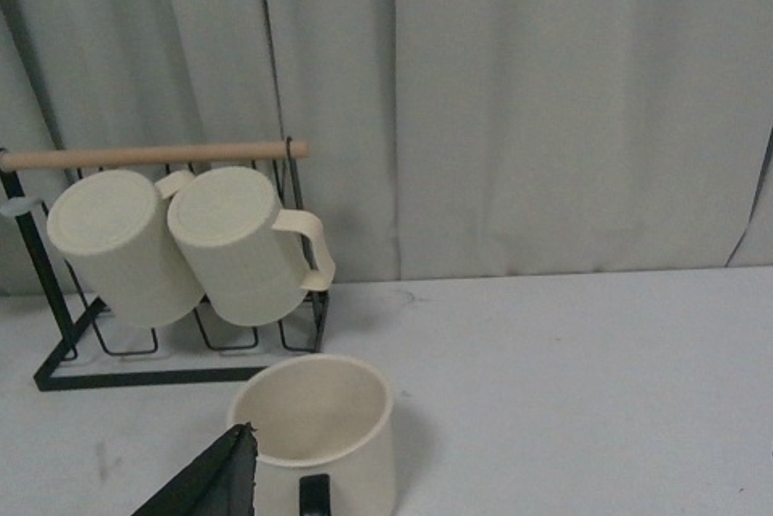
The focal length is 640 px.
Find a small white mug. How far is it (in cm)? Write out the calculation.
Pixel: (107, 223)
Edges: (117, 169), (130, 322)
Size in pixels = sqrt((130 - 117)^2 + (322 - 169)^2) = 154 px
Real size ≈ 11.3 cm
Distance from the camera = focal length * real size / size in pixels = 640 * 11.3 / 154 = 47.0 cm
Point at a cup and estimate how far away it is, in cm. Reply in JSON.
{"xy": [318, 411], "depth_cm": 43.1}
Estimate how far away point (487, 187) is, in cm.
58.0
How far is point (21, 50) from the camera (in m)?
0.514
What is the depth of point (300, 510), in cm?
32.3
